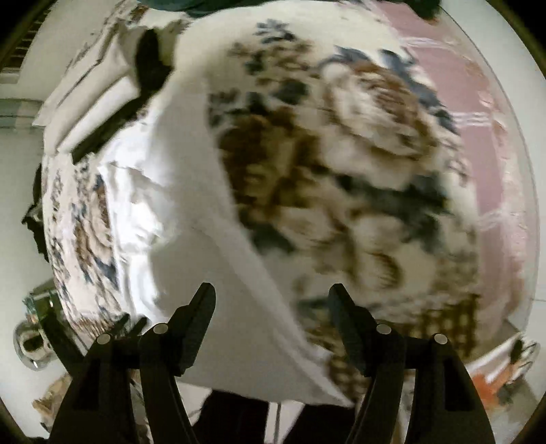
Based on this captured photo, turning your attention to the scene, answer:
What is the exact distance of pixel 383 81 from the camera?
165 mm

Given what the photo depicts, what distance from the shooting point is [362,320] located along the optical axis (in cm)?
7.4

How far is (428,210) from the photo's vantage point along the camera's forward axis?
181 millimetres

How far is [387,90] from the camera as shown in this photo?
167 millimetres

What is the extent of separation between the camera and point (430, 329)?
0.196m

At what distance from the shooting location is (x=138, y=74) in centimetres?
23.9

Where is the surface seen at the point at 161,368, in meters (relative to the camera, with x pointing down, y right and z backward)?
(0.047, -0.037, -0.052)

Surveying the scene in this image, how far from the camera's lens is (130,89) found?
247 mm

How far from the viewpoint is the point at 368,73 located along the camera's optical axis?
16.7 centimetres

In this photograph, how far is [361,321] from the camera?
7.4 cm

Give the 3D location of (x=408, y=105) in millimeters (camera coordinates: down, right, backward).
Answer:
(-137, 150, -164)
